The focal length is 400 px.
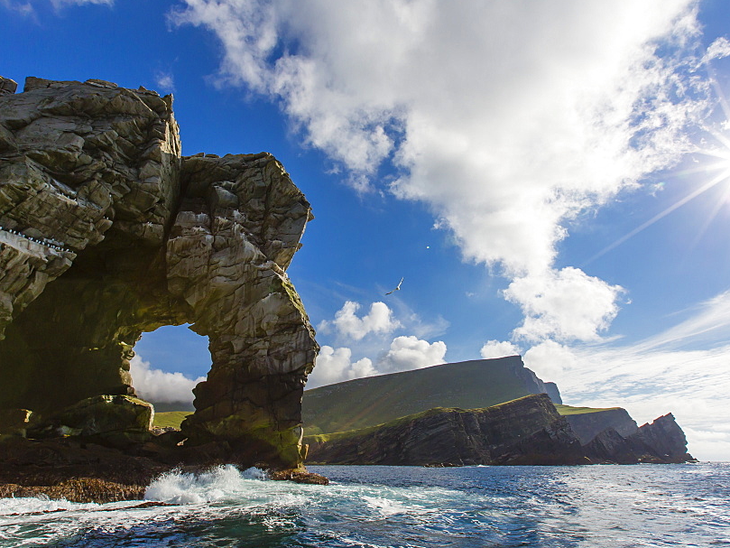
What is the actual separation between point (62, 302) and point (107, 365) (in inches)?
350

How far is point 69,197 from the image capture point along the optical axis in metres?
32.1

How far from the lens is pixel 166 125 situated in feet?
143

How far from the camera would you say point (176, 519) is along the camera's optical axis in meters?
18.3

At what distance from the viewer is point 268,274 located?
44.0m

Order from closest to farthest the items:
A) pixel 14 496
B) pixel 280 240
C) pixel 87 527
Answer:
pixel 87 527 → pixel 14 496 → pixel 280 240

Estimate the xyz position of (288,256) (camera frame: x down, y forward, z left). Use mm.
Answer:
(-2209, 49873, 9859)

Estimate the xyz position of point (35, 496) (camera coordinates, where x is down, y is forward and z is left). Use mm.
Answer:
(12131, 21198, 18077)

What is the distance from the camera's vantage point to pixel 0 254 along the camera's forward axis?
26.6 meters

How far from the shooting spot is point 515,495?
33126mm

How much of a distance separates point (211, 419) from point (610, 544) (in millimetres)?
35091

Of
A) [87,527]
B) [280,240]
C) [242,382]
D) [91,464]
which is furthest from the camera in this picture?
[280,240]

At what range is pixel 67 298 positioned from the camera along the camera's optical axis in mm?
44917

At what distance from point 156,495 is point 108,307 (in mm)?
30383

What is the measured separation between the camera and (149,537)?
48.8 ft

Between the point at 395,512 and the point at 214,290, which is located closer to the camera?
the point at 395,512

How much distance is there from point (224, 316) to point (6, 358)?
2320cm

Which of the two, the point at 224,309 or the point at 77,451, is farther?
the point at 224,309

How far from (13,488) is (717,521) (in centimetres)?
3725

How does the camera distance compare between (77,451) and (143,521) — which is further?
(77,451)

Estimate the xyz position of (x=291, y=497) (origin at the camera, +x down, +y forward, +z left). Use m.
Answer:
(14.68, 26.17, 4.89)

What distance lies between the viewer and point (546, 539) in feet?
53.1

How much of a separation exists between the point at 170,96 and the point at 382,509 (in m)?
50.1
